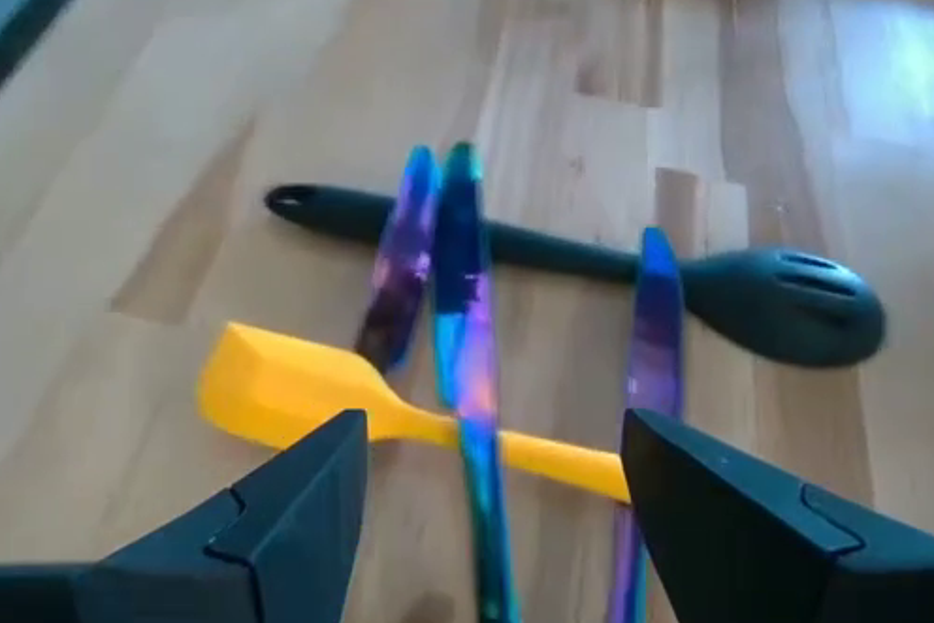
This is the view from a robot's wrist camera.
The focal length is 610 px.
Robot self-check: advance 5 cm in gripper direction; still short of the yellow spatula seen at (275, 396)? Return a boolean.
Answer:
true
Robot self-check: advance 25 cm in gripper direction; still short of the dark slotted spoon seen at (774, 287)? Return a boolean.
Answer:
false
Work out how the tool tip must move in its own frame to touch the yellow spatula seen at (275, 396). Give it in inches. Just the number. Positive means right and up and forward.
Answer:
[-2.6, -1.4, 3.3]
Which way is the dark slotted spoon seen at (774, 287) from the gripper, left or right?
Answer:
right
